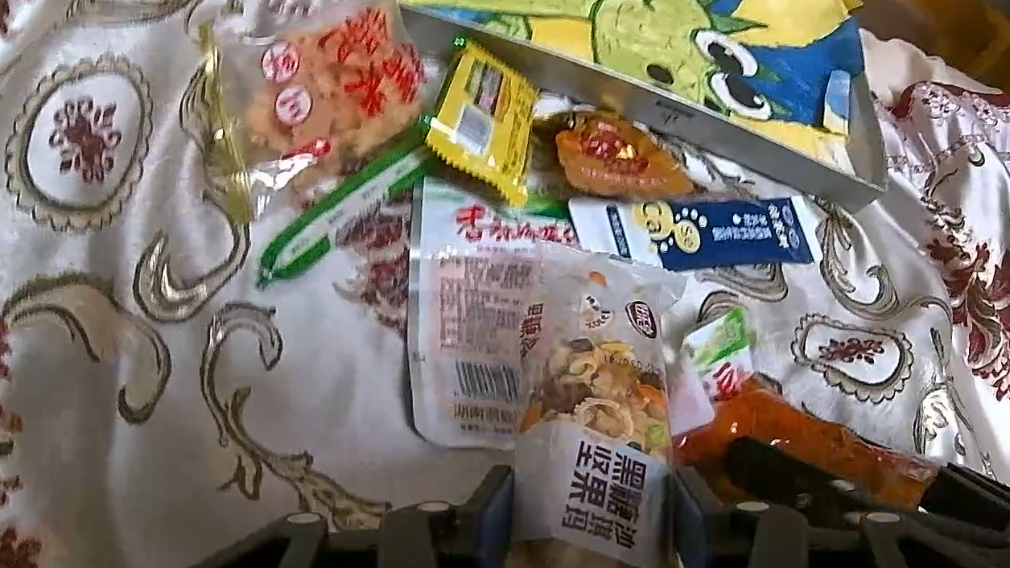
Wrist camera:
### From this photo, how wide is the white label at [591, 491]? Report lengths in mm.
36 millimetres

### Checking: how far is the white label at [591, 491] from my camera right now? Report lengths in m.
0.133 metres

